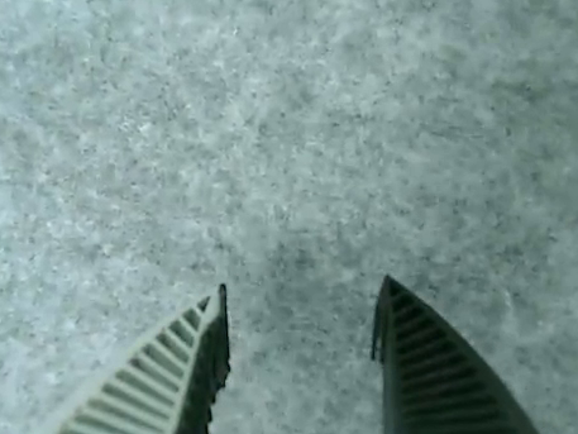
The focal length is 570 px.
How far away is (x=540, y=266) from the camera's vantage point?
0.450 feet

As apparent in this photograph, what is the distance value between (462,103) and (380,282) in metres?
0.047

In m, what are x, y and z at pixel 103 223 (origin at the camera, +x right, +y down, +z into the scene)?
(-0.044, 0.002, 0.135)

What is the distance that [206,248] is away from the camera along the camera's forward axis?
0.445 ft

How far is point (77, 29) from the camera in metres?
0.134

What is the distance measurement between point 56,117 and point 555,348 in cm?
13.1

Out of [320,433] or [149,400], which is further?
[320,433]

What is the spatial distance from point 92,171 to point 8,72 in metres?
0.030

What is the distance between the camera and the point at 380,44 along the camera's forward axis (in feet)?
0.447

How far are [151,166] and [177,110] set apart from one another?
0.048 ft

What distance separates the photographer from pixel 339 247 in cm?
13.6

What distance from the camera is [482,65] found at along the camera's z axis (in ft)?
0.448

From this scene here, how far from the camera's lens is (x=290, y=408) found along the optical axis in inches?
5.37

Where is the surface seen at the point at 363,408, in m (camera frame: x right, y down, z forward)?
(0.018, 0.046, 0.137)

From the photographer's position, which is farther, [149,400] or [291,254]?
[291,254]

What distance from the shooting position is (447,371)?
0.098 m

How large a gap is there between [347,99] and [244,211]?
36 mm

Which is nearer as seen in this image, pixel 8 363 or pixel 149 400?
pixel 149 400

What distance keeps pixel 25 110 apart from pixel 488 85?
0.109 meters

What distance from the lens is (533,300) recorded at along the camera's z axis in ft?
0.450

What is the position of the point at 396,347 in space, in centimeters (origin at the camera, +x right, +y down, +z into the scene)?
(2.0, 2.4, 10.6)
